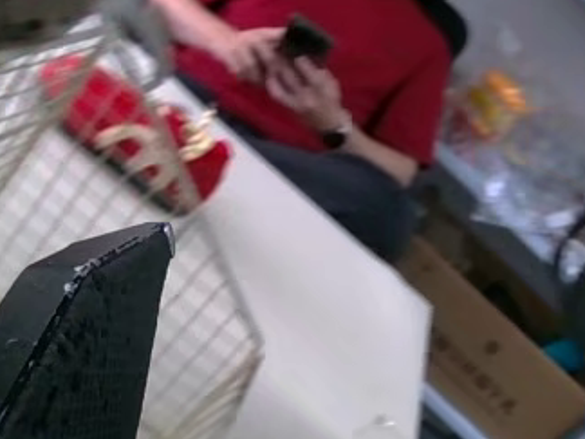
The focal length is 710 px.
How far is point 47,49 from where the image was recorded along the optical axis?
0.233 m

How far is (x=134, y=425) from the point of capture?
92 mm

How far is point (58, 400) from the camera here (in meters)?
0.069

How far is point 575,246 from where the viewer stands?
18.73 inches

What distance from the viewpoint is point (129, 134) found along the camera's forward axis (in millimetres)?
526

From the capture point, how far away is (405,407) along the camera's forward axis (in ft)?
1.992
